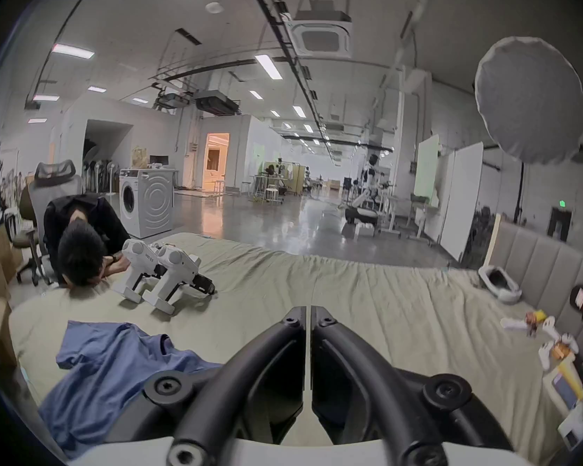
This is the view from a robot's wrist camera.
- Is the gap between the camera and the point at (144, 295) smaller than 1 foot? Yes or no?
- No
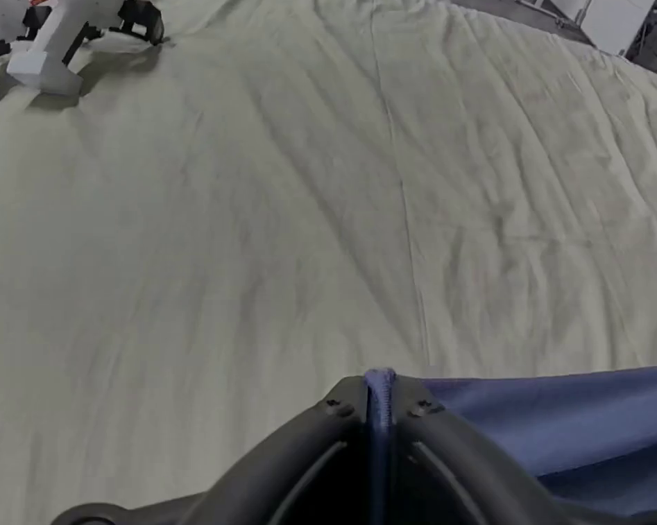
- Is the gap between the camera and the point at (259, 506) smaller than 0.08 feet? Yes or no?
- No
